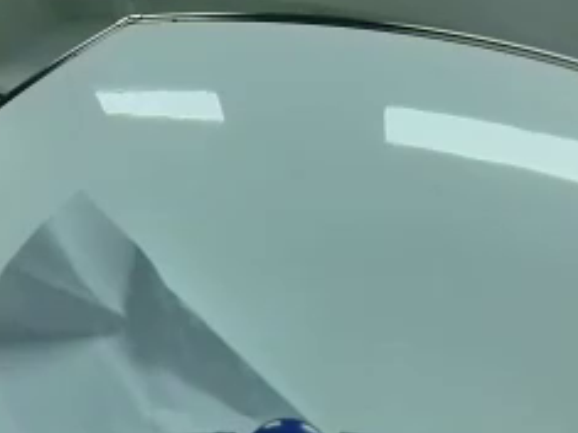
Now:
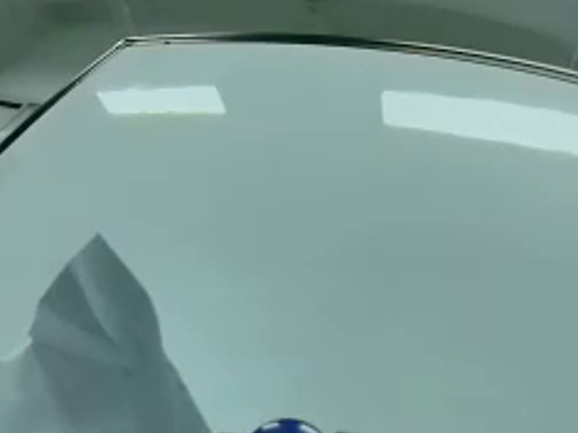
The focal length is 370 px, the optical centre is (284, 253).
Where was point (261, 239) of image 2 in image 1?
[287, 234]
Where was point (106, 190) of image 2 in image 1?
[95, 170]
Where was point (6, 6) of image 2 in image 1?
out of view
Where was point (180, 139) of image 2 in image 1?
[187, 117]
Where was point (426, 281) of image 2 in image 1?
[499, 295]
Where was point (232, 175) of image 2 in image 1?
[248, 158]
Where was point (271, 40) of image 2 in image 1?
[291, 26]
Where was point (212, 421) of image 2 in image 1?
out of view
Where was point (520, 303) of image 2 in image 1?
out of view
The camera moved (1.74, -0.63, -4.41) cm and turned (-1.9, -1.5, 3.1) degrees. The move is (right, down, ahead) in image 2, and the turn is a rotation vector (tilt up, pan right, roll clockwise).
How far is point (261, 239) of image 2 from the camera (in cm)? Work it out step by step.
Match in image 1: (287, 234)
Lens distortion: small
With the camera's turn undone = (287, 234) rotated by (1.9, 1.5, -3.1) degrees = (295, 221)
Shift in x = 295 − 261 = 34 px
Pixels from centre = 295 − 284 = 11 px
Depth = (focal length × move right − pixels from centre × move ahead) ÷ shift = (370 × 1.74 − 11 × (-4.41)) ÷ 34 = (643.8 − (-48.51)) ÷ 34 = 692.31 ÷ 34 = 20.4 cm
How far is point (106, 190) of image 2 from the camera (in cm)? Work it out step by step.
Match in image 1: (95, 170)
Lens distortion: too large to triangulate
Depth ≈ 26.7 cm
